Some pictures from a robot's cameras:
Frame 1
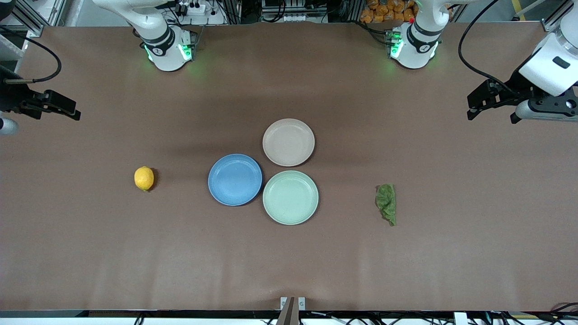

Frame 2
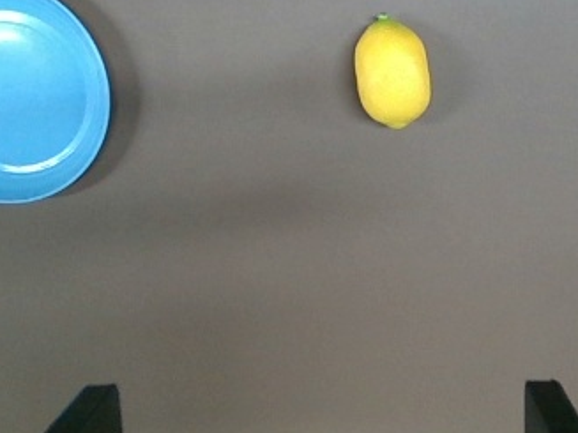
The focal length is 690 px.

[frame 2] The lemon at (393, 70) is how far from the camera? It's roughly 51.2 cm from the lens.
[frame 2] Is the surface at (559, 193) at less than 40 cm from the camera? no
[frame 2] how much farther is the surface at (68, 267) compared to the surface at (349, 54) Approximately 10.3 cm.
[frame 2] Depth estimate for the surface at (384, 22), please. I'd say 52.9 cm.
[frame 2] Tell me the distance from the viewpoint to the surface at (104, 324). 68.6 cm.
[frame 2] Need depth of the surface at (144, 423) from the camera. 71.7 cm.
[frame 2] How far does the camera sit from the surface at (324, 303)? 64.8 cm or so.
